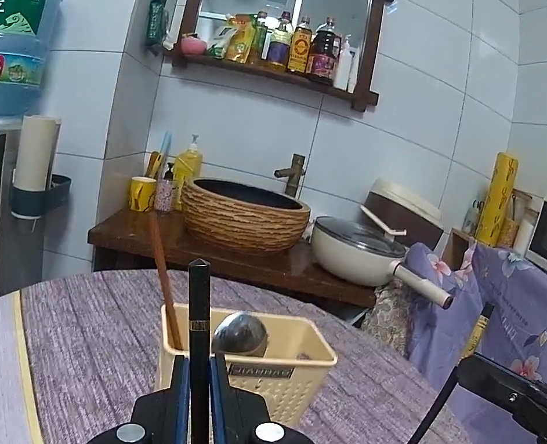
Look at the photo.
Relative to the camera, the surface at [452, 133] sits at a depth of 132 cm.
The surface at [260, 266] appears at a camera distance of 90 cm.
A straight line from the surface at [456, 208] to the surface at [31, 407] would be 156 cm long.
Checking the surface at [237, 330] against the surface at [367, 154], the farther from the camera turns out to be the surface at [367, 154].
